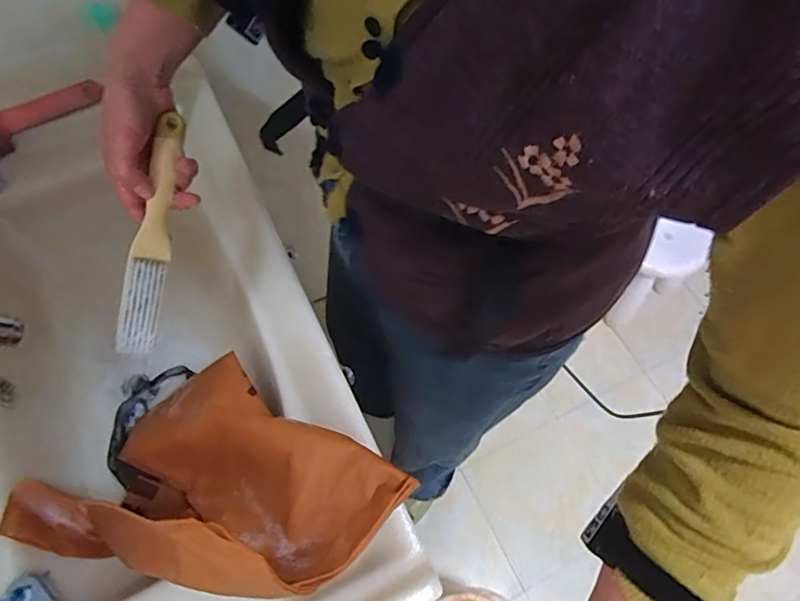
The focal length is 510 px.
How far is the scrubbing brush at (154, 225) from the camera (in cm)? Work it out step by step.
Edge pixels: (175, 111), (131, 354)
Actual size across the view ≈ 23.0 cm
Apparent size = √((175 - 131)² + (354 - 111)²) = 247 px
Distance from the camera = focal length × actual size / apparent size = 510 × 23.0 / 247 = 47.5 cm
